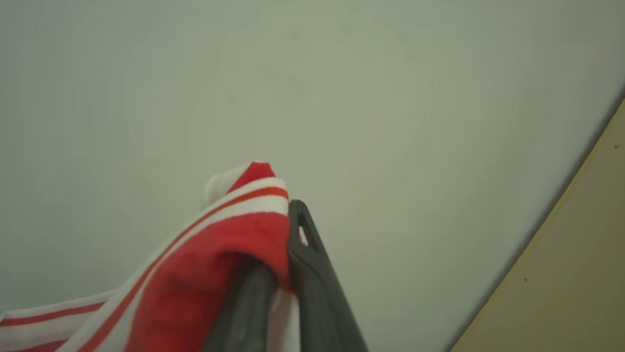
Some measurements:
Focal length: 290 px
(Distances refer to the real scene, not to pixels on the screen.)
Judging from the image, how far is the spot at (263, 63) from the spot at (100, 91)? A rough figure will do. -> 0.20 m
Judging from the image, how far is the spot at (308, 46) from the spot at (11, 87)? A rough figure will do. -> 0.36 m
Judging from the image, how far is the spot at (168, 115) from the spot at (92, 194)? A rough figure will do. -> 0.15 m
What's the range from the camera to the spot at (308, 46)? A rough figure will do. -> 0.42 m
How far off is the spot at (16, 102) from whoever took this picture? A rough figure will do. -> 0.29 m
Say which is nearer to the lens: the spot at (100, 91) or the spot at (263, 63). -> The spot at (100, 91)
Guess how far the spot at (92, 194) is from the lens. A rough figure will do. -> 0.37 m
